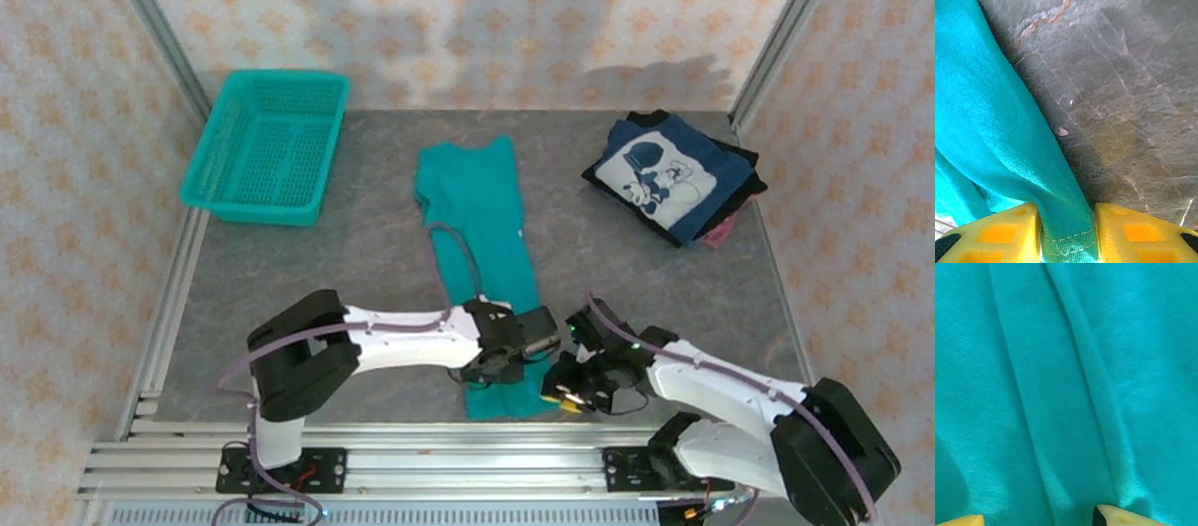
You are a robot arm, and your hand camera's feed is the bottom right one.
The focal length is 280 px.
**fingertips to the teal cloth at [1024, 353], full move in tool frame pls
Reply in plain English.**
Expressed in the hand's own frame, the displacement to the teal cloth at [1024, 353] is 0.2 inches left, 2.1 inches up and 0.6 inches forward.

